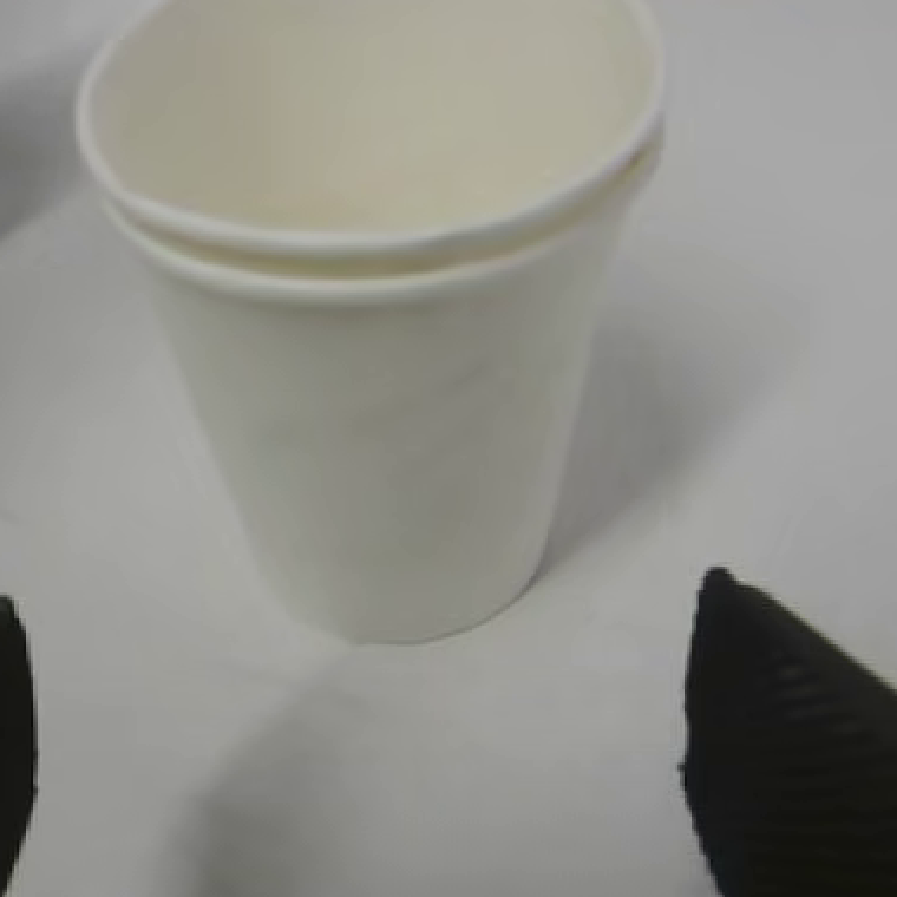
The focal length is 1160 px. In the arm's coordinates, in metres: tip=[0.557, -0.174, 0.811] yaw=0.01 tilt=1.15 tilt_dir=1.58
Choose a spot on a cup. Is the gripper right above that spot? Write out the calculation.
Cup: at (378, 414)
Where the gripper would land: (357, 862)
Offset right in the picture ~ 0.003 m
Offset up in the picture ~ 0.037 m
Picture right, in the arm's axes = (cos(yaw), sin(yaw)) = (cos(0.01), sin(0.01)) = (1.000, 0.010)
Picture up, in the arm's axes = (-sin(yaw), cos(yaw)) = (-0.010, 1.000)
Move = offset right * picture right + offset up * picture up = 0.003 * (1.000, 0.010) + 0.037 * (-0.010, 1.000) = (0.003, 0.037) m
Goal = tip + move = (0.557, -0.174) + (0.003, 0.037) = (0.560, -0.137) m
Length of the move = sqrt(0.003**2 + 0.037**2) = 0.037 m
Lined up (within 0.02 m)? 0.037 >= 0.02, so no
